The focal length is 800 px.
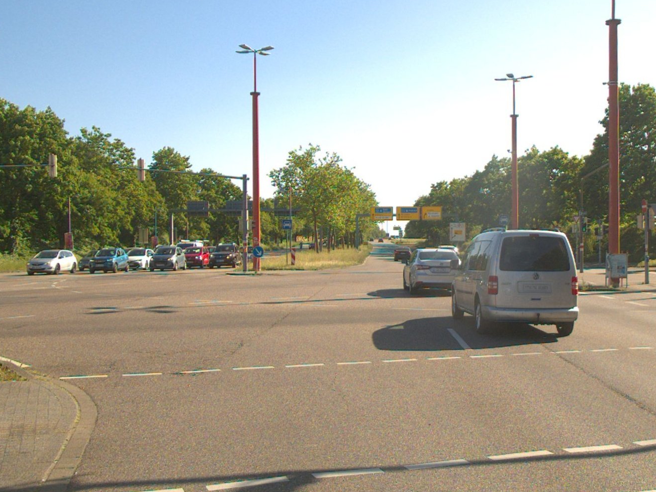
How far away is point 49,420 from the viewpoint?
24.3ft

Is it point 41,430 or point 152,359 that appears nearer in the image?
point 41,430

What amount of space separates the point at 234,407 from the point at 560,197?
68.8 meters

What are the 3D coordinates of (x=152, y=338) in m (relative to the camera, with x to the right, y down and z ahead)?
(-2.94, 1.47, 13.75)

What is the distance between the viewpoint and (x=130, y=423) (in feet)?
24.0

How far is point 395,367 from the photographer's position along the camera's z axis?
419 inches

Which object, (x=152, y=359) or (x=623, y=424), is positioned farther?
(x=152, y=359)

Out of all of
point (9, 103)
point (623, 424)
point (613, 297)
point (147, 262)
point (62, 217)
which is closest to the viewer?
point (623, 424)

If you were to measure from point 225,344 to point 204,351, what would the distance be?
1062mm

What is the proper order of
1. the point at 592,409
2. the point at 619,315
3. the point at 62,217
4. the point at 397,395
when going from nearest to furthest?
1. the point at 592,409
2. the point at 397,395
3. the point at 619,315
4. the point at 62,217

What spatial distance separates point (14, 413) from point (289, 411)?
8.58 ft

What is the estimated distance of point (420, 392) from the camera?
349 inches

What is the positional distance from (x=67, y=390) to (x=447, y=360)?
497cm

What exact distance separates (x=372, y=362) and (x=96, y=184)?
71207mm

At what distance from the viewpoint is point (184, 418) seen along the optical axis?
7641mm

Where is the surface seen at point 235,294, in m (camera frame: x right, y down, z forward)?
(-2.90, 1.47, 25.65)

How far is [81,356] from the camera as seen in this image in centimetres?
1167

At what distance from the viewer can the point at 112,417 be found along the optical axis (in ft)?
24.9

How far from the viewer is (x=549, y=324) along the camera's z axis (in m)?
14.1

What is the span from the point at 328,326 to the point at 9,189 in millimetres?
54041

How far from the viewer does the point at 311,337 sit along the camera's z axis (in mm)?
13801

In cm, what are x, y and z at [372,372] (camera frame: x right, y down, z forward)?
(56, 151, 1008)

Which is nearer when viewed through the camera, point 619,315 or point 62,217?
point 619,315
